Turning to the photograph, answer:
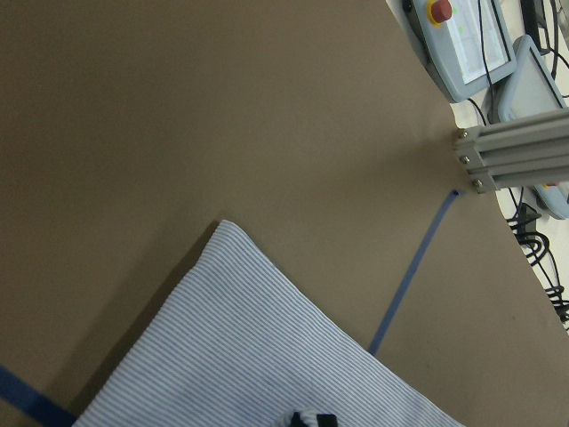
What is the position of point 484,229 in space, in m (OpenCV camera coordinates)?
(0.198, 0.013, 0.412)

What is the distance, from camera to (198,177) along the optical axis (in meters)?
0.239

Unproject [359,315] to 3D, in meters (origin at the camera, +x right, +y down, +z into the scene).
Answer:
(0.054, 0.073, 0.302)

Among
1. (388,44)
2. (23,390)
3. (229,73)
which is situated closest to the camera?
(23,390)

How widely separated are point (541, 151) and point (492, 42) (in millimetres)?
332

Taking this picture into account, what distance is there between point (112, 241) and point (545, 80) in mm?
809

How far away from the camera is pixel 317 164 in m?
0.293

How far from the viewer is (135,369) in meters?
0.207

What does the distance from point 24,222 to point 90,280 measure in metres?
0.039

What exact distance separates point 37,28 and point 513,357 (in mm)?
480

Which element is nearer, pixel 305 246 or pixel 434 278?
pixel 305 246

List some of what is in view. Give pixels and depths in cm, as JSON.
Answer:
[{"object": "cloth", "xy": [266, 355], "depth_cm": 24.8}, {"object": "aluminium post", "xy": [516, 151], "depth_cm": 37.3}]

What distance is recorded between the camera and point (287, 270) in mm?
269

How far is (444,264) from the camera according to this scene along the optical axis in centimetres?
36.7

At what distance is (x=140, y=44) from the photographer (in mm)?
226

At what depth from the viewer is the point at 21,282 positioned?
0.183 metres

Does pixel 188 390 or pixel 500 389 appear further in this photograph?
pixel 500 389

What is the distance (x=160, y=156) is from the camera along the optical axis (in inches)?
8.94
